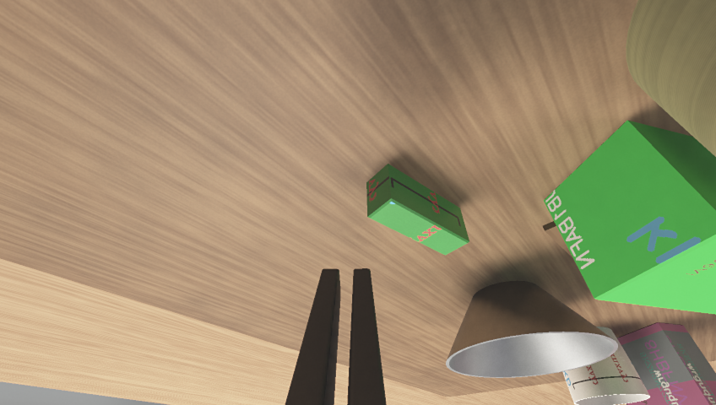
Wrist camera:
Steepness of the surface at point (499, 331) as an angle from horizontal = 59°
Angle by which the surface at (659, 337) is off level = 90°
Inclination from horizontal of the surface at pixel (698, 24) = 89°
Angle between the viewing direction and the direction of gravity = 49°
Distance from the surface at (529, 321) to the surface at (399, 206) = 0.12 metres
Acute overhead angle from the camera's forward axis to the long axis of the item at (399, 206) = 52°
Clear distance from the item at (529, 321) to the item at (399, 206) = 0.07 metres
